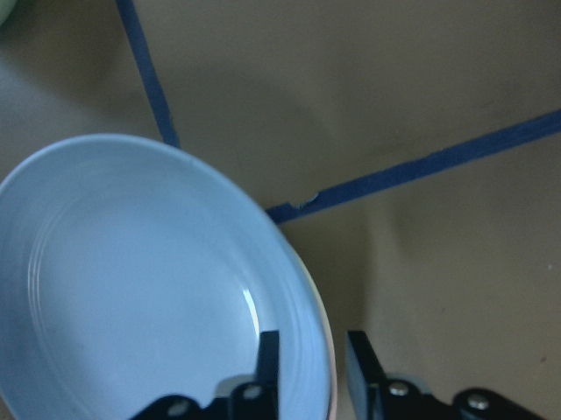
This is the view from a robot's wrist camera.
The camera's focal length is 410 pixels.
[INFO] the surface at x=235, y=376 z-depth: 16.3 cm.
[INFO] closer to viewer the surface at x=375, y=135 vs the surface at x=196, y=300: The surface at x=196, y=300.
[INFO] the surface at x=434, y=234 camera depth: 20.5 cm.
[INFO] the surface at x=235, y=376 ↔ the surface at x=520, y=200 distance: 15.4 cm.
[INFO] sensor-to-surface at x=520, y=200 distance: 19.5 cm.
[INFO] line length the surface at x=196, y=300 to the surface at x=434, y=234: 12.0 cm.
